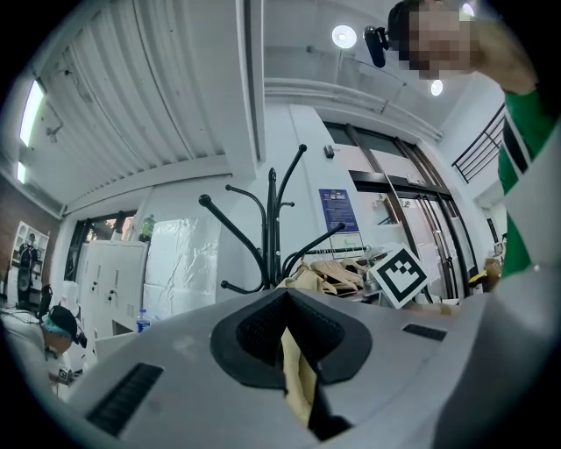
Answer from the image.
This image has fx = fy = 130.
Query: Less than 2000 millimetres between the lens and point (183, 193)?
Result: yes
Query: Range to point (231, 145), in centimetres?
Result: 91.2 centimetres
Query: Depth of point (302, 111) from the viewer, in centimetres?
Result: 203.8 centimetres
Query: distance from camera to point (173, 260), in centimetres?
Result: 48.5 centimetres
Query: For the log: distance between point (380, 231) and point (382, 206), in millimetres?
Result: 480 millimetres
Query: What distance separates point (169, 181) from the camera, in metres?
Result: 1.234 metres
